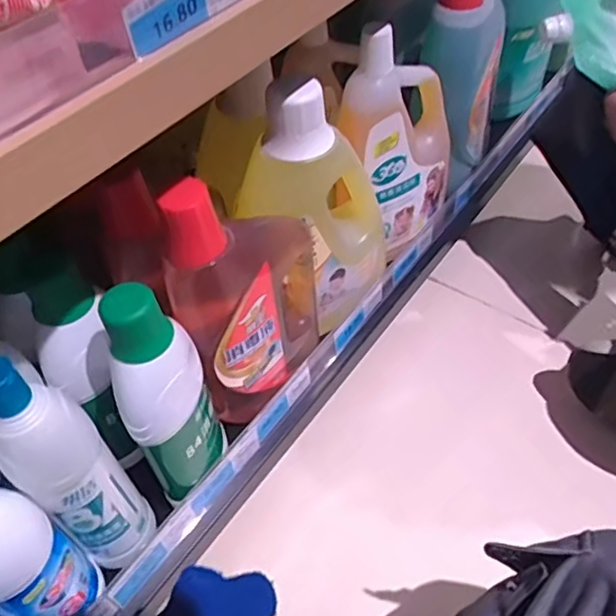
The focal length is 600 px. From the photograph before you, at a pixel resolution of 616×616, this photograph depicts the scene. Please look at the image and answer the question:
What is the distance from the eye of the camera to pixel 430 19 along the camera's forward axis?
2.238 feet

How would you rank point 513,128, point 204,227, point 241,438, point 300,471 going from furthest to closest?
point 513,128 > point 300,471 > point 241,438 > point 204,227

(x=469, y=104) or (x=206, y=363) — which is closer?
(x=206, y=363)

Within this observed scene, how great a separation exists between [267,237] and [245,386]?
0.141 metres

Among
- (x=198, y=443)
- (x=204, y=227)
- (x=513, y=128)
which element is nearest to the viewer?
(x=204, y=227)

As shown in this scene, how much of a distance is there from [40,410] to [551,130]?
654 mm

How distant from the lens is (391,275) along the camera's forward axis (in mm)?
719

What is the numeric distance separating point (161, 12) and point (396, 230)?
0.454 meters

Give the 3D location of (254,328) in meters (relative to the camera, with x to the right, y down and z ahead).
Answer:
(-0.047, 0.018, 0.523)

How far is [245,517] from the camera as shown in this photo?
66.5 cm

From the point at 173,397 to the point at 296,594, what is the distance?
0.935 feet

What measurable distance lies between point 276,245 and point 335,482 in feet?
1.041

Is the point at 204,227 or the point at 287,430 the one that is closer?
the point at 204,227

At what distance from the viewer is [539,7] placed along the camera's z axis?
0.912 metres

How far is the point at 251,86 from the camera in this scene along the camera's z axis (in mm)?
575

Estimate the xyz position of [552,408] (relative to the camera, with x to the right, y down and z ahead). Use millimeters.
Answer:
(292, 120, 714)

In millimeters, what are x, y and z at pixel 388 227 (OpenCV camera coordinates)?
(96, -97, 719)

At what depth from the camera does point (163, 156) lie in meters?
0.641

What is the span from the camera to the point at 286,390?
0.615m

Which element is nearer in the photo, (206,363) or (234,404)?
(206,363)

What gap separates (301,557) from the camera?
63.3 centimetres

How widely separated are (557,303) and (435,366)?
0.647 ft

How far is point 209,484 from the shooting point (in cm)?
55.6
